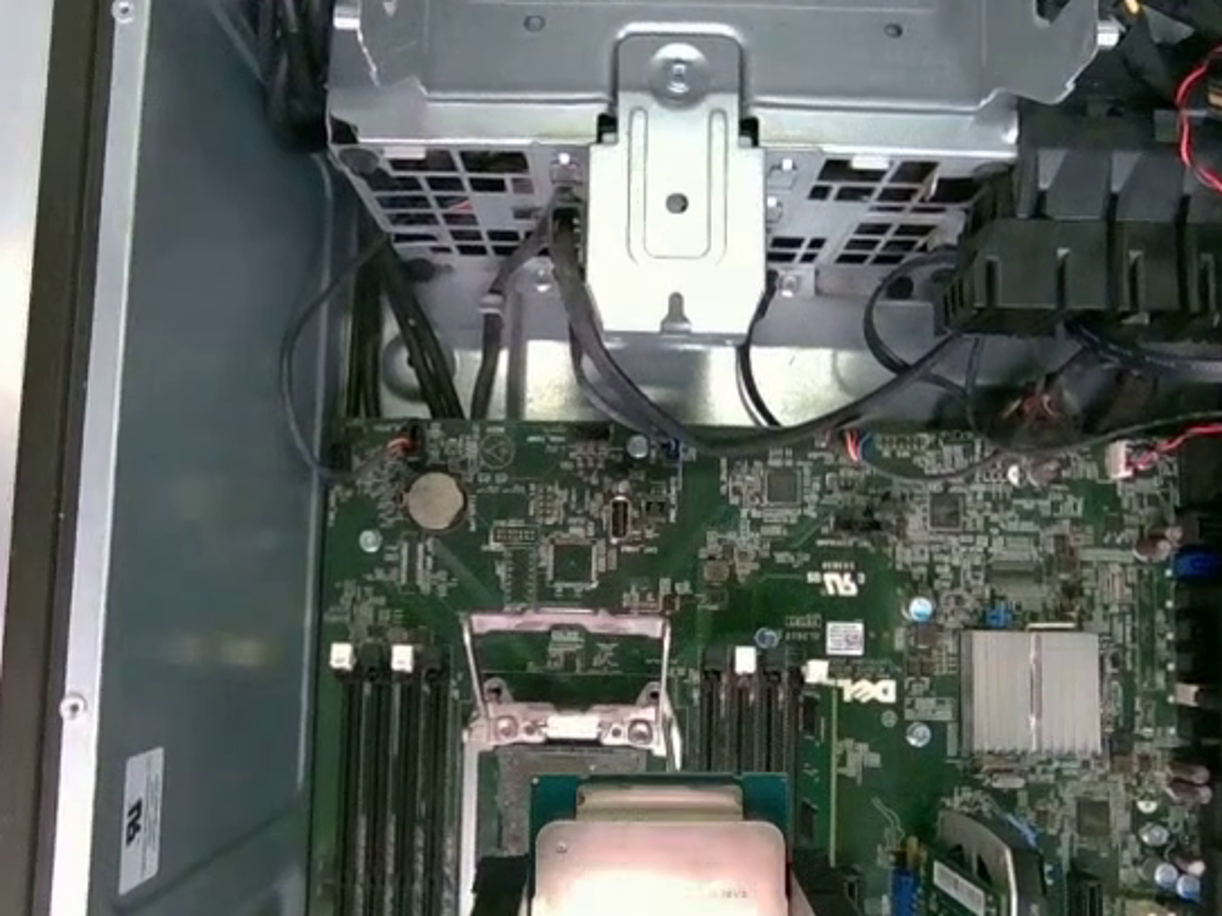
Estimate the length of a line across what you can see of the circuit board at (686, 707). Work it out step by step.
Real size: about 30.0 cm
Edge pixels: (317, 695), (1174, 723)
Size in the image = sqrt((1174 - 317)^2 + (723 - 695)^2) = 857 px
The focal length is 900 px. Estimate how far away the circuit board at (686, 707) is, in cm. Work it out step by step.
Distance from the camera = focal length * real size / size in the image = 900 * 30.0 / 857 = 31.5 cm
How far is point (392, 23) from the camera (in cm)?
20.9
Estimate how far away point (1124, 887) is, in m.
0.306
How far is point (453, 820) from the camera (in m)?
0.309
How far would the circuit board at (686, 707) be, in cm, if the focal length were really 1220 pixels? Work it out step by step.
Distance from the camera = focal length * real size / size in the image = 1220 * 30.0 / 857 = 42.7 cm
